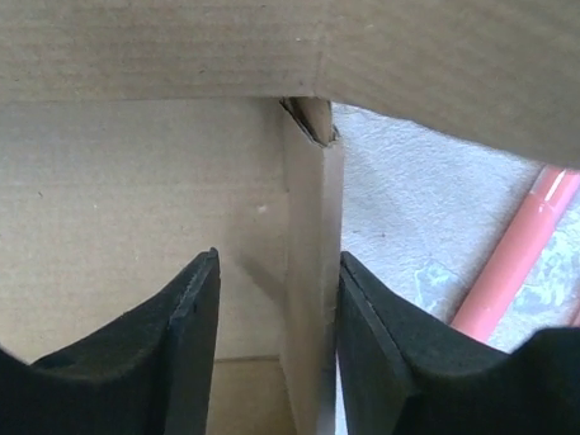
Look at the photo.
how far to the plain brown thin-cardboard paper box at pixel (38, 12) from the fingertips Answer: 3.6 in
